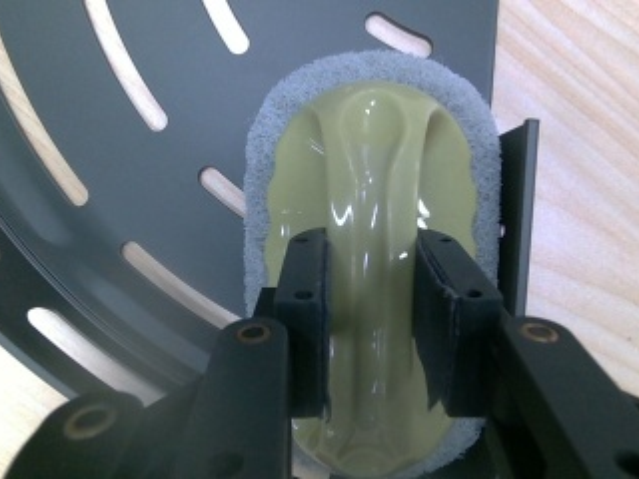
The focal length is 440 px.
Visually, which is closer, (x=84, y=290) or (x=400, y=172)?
(x=400, y=172)

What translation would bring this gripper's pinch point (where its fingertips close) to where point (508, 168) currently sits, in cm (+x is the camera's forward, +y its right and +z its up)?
(0.5, 4.0, 2.6)

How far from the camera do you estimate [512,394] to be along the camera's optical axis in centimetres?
6.6

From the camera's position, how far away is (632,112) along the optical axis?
0.155 m

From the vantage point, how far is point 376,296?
9.4cm

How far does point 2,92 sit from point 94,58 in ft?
0.118

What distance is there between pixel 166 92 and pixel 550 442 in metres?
0.156

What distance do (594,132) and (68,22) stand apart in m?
0.194

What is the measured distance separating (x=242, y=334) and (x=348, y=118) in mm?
56

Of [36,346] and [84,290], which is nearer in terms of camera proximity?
[36,346]

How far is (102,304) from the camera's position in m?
0.164

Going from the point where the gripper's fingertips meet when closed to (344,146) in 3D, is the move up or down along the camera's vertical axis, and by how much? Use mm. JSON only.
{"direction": "up", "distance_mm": 28}

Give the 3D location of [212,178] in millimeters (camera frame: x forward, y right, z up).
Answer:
(160, -39, 22)

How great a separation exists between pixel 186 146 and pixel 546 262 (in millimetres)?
140

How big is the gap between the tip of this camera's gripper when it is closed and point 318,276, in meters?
0.032

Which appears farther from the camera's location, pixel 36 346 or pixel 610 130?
pixel 610 130

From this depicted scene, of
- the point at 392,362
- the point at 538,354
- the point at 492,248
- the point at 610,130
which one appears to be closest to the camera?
the point at 538,354

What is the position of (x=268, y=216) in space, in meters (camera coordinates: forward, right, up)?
(0.121, -0.014, 0.006)

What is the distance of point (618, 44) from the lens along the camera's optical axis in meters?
0.153

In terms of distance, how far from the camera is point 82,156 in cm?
16.0

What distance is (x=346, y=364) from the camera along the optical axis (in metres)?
0.095

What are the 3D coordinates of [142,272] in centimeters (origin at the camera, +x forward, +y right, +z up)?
(16.4, -6.6, -1.2)

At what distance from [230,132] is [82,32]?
0.063 metres

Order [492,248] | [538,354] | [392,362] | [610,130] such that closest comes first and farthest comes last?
[538,354] → [392,362] → [492,248] → [610,130]

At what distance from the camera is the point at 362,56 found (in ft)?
0.388

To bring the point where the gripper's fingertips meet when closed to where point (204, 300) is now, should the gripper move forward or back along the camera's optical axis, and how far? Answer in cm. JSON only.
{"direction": "forward", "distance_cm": 5.2}

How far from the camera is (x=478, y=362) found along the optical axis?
7.7 centimetres
